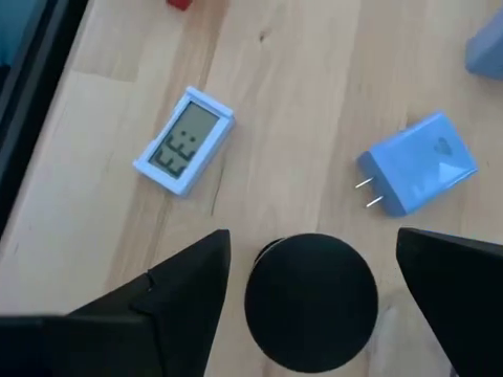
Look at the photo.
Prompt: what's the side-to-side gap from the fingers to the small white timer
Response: left 73 millimetres

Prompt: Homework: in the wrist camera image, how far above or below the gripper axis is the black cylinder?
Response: down 18 millimetres

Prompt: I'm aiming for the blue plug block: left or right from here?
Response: right

